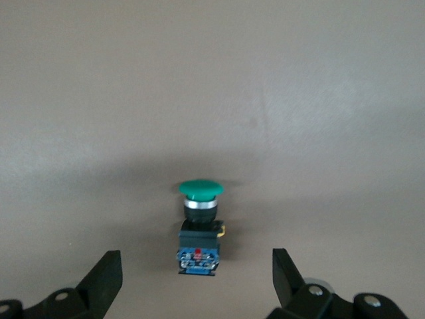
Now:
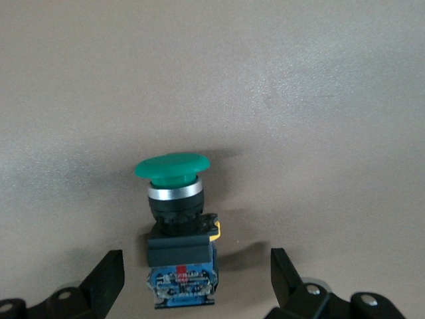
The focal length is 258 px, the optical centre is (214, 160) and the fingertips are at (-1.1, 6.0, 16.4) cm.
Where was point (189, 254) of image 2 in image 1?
[203, 242]
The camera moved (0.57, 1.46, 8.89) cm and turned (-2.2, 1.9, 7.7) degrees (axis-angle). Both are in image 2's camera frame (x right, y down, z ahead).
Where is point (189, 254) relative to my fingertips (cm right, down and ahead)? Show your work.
In image 1: (203, 242)
Lens distortion: small
Corrected for the turn = (203, 242) rotated by (2.2, -1.9, -7.7) degrees = (205, 233)
Disparity in y = 233 − 254 = -21 px
Pixels from centre = 233 − 160 = 73 px
Depth = (focal length × move down − pixels from centre × move ahead) / disparity = (258 × 1.46 − 73 × 8.89) / (-21) = (376.68 − 648.97) / (-21) = -272.29 / (-21) = 13.0 cm
Right of the camera = (x − centre x) × depth / focal length = (189 − 214) × 13.0 / 258 = -1.3 cm
Down from the camera = (y − centre y) × depth / focal length = (254 − 160) × 13.0 / 258 = 4.7 cm
From the fingertips = (right, down, depth) − fingertips = (-1.3, 4.7, 13.0) − (-1.1, 6.0, 16.4) = (-0.2, -1.3, -3.4) cm
Between the fingers? maybe
